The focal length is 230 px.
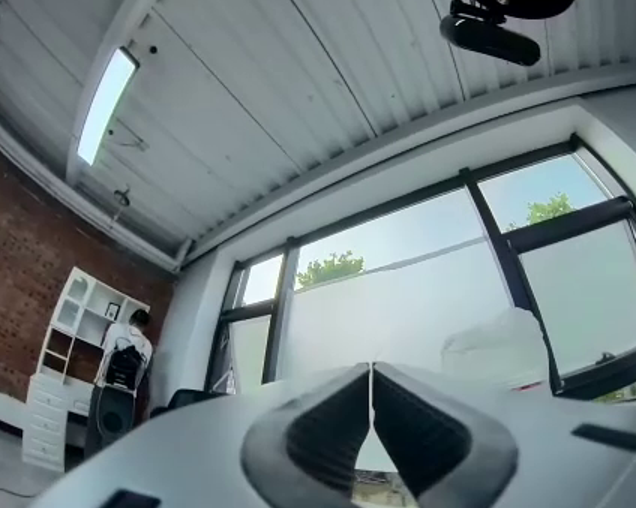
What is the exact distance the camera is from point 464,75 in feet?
3.44

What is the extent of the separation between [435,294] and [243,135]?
5.931ft

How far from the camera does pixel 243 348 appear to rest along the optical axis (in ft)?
6.92

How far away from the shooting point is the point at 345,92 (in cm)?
132.5

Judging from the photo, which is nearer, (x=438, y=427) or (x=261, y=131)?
(x=438, y=427)

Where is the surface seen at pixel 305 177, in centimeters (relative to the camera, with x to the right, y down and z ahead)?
(-12.1, -65.4, 190.3)

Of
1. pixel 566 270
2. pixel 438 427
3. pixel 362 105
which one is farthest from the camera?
pixel 362 105

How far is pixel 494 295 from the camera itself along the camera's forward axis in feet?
3.10

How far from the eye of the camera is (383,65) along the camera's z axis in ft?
3.73

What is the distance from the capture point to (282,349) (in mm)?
1703

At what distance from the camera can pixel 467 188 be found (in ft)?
4.13

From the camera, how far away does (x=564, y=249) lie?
76.6cm

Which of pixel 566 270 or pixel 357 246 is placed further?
pixel 357 246

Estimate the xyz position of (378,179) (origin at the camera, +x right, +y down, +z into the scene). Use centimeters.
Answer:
(43.0, -55.3, 155.5)

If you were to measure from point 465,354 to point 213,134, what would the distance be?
2.11 metres

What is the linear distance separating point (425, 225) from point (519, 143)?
36.38 inches

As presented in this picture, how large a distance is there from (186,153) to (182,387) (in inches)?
82.20
